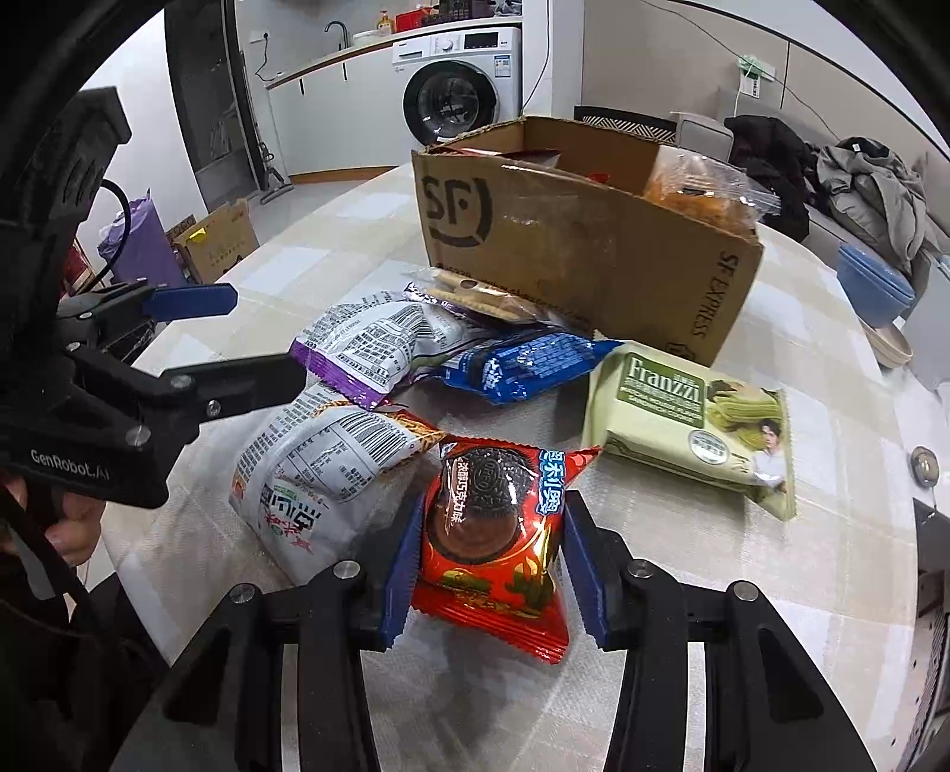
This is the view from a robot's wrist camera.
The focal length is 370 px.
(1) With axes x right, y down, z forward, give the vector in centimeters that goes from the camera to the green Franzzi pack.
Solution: (8.2, -0.1, 16.5)
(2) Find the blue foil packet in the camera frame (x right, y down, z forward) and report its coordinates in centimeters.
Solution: (1.1, -2.1, 17.3)
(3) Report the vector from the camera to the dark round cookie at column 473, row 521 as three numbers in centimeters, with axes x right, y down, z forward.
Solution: (-0.5, 3.4, 10.8)
